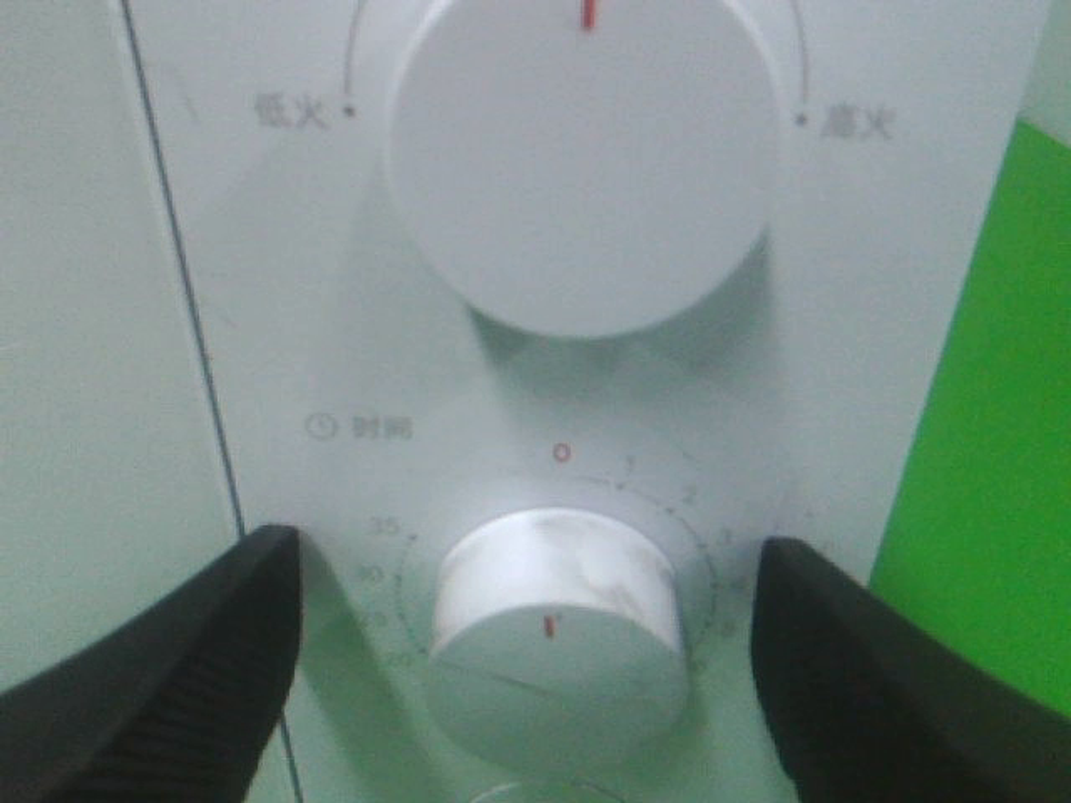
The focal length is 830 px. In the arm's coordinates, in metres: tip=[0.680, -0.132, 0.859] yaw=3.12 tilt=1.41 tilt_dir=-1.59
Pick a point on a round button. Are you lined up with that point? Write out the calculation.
Round button: at (581, 149)
Spot straight below the gripper: (537, 588)
Error right in the picture ≈ 0.001 m
Error up in the picture ≈ -0.014 m, after correcting for the viewing angle (in raw pixels, the point is above the landing spot)
Picture right, in the arm's axes = (cos(yaw), sin(yaw)) = (cos(3.12), sin(3.12)) = (-1.000, 0.022)
Picture up, in the arm's axes = (-sin(yaw), cos(yaw)) = (-0.022, -1.000)
Move = error right × picture right + error up × picture up = 0.001 × (-1.000, 0.022) + (-0.014) × (-0.022, -1.000) = (-0.001, 0.014) m
Target = tip + move = (0.680, -0.132) + (-0.001, 0.014) = (0.679, -0.118) m
Length of the move = √((-0.001)² + 0.014²) = 0.014 m
Lined up (within 0.02 m)? 0.014 < 0.02, so yes
